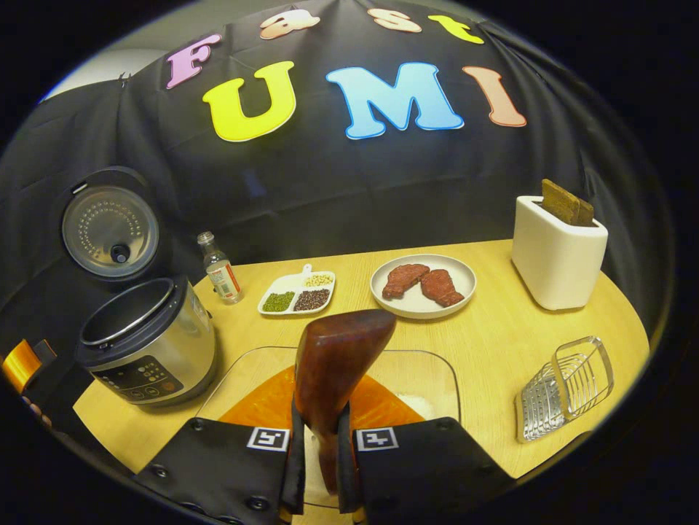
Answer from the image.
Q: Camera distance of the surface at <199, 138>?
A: The depth of the surface at <199, 138> is 50.1 cm.
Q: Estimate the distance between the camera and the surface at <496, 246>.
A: In camera coordinates, the surface at <496, 246> has a depth of 57.3 cm.
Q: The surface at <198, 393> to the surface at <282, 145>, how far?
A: Going straight from the surface at <198, 393> to the surface at <282, 145> covers 66.8 cm.
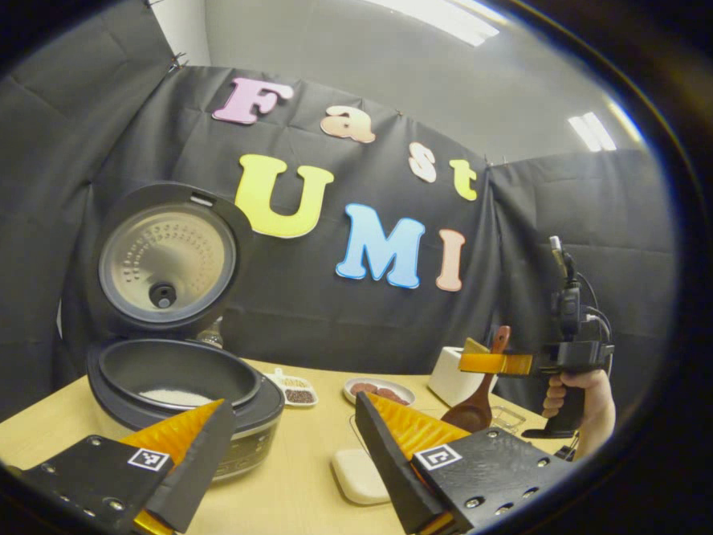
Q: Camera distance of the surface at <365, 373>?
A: The depth of the surface at <365, 373> is 95.6 cm.
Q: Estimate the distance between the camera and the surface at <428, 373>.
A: In camera coordinates, the surface at <428, 373> has a depth of 111.4 cm.
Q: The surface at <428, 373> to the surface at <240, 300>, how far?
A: Going straight from the surface at <428, 373> to the surface at <240, 300> covers 93.7 cm.
